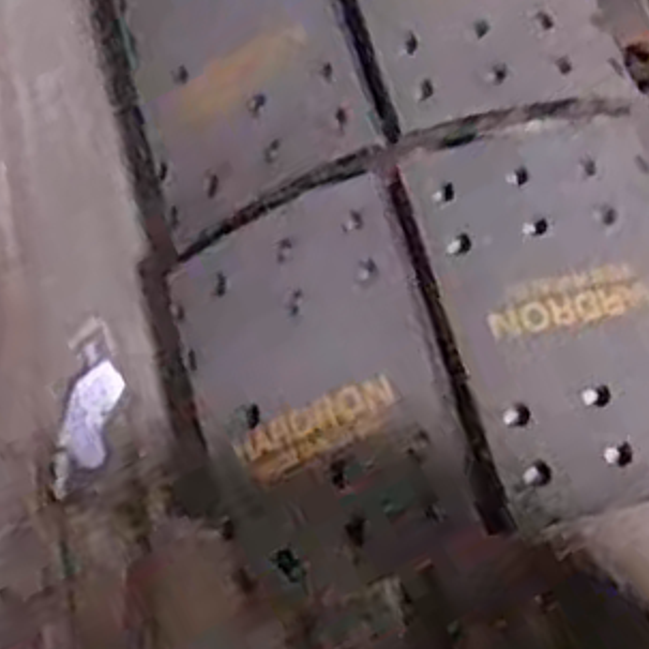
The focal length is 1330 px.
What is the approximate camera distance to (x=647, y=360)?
0.667m

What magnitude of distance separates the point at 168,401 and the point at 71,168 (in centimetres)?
16.6

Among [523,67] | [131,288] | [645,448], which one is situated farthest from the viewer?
[131,288]

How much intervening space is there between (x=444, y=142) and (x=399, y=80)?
0.044 m

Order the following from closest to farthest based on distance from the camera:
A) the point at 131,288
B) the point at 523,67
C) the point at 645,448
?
the point at 645,448, the point at 523,67, the point at 131,288

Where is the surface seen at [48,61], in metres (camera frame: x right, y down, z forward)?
(-0.186, -0.177, 0.877)

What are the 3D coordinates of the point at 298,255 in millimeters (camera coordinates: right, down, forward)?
(-14, -37, 712)

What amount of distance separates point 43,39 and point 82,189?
0.115 metres

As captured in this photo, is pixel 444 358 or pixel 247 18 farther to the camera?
pixel 247 18

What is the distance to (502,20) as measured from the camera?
0.729 m

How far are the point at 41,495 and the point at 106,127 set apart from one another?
244mm

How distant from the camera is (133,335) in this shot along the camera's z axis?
2.693ft

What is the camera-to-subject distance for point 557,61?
731 mm

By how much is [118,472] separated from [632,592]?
30.4cm

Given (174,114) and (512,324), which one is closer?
(512,324)

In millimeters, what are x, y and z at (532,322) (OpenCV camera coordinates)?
(102, -2, 663)

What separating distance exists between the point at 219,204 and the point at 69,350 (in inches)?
5.51

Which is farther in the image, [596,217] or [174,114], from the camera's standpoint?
[174,114]

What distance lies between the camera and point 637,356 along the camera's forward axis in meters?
0.667

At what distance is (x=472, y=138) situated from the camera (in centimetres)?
70.0

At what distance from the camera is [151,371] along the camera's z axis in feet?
2.680

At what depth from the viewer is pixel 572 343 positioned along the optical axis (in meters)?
0.662

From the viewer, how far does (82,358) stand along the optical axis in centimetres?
80.7
